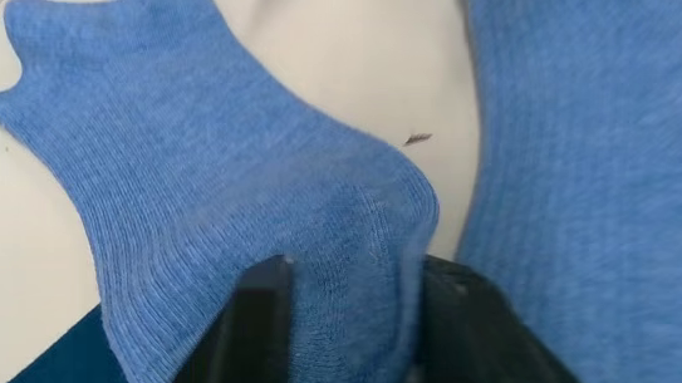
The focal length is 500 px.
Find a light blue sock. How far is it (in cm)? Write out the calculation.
Location: (197, 170)
Edge pixels: (104, 321), (290, 94)
Size in the image = sqrt((290 - 104)^2 + (321 - 94)^2) = 293 px
True size: about 7.9 cm
Distance = focal length * true size / size in the image = 500 * 7.9 / 293 = 13.5 cm
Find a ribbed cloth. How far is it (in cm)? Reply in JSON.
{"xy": [588, 226], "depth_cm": 10.1}
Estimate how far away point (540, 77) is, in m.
0.129
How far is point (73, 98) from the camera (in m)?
0.161
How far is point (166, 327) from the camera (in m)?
0.102
